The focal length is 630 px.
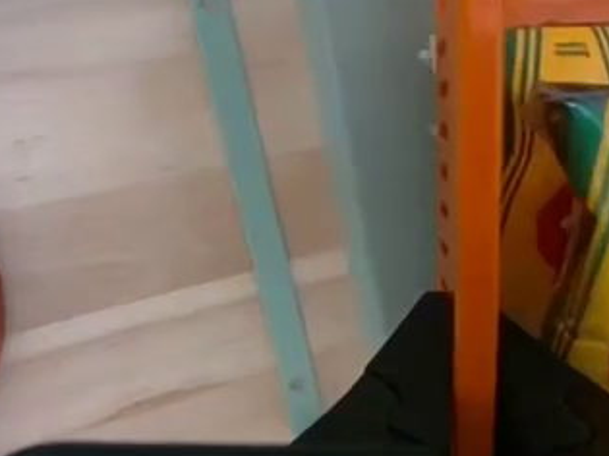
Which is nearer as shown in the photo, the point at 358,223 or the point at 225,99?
the point at 358,223

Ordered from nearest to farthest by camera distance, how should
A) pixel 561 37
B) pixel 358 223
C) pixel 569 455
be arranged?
pixel 569 455 → pixel 561 37 → pixel 358 223

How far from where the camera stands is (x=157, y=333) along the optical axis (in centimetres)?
29.0

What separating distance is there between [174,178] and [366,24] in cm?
16.1

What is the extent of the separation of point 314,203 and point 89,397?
130 mm

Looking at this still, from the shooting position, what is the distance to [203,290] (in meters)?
0.293

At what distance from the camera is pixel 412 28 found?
0.145 metres

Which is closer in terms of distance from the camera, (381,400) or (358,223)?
(381,400)

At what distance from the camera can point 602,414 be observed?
0.203ft

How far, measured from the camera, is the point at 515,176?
104 millimetres

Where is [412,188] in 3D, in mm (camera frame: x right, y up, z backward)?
(26, 10, -149)

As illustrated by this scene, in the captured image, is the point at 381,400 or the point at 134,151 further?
the point at 134,151

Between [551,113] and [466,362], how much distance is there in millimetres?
51

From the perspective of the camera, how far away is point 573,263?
100 millimetres

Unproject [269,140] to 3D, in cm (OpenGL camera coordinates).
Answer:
(-1.5, 4.1, -29.6)

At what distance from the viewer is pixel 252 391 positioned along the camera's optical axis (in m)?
0.305

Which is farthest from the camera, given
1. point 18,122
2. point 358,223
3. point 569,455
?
point 18,122

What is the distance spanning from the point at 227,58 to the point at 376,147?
0.162 meters

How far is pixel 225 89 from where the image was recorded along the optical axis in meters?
0.288

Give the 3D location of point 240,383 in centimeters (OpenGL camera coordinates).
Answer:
(-2.9, -7.3, -30.3)

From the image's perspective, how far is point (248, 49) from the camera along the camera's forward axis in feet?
0.957

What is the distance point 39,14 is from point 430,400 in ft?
0.824

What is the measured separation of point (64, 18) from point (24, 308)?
4.70 inches
